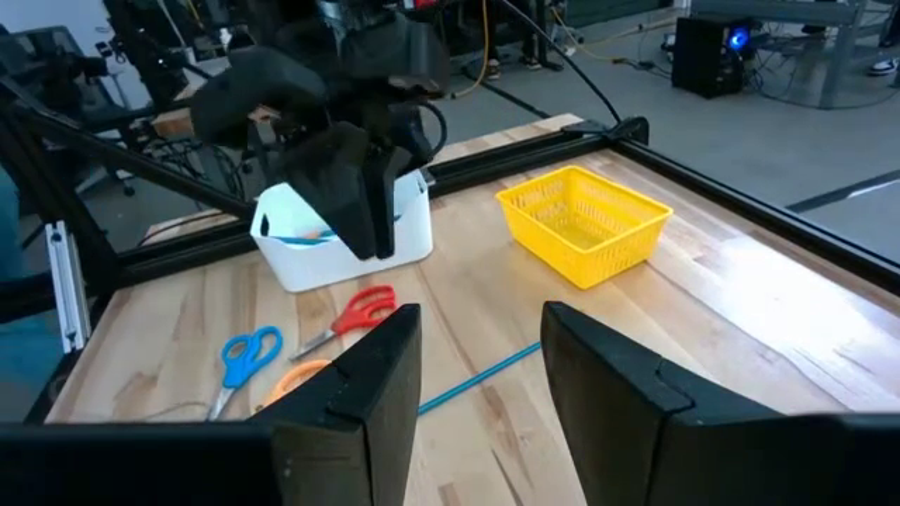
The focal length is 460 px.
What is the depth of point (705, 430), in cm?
5.5
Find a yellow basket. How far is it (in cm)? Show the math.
Position in the image: (582, 219)
Endpoints: (507, 189), (646, 258)
Size in the image = sqrt((646 - 507)^2 + (258 - 189)^2) = 155 px
Actual size: about 16.5 cm
Distance = focal length * actual size / size in the image = 460 * 16.5 / 155 = 49.0 cm
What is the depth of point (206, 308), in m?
0.52
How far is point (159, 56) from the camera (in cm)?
157.1
